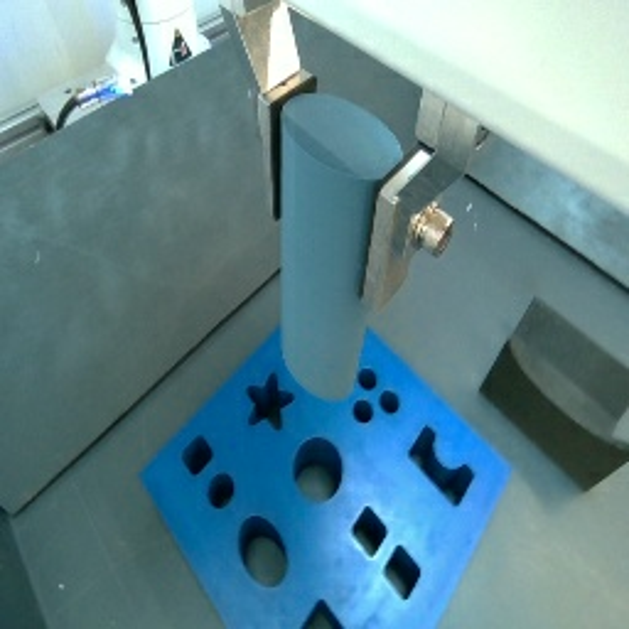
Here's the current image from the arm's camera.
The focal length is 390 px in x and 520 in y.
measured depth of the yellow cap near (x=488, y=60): Yellow cap not found
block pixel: (x=178, y=463)
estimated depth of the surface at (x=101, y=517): 35.9 centimetres
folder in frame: NO
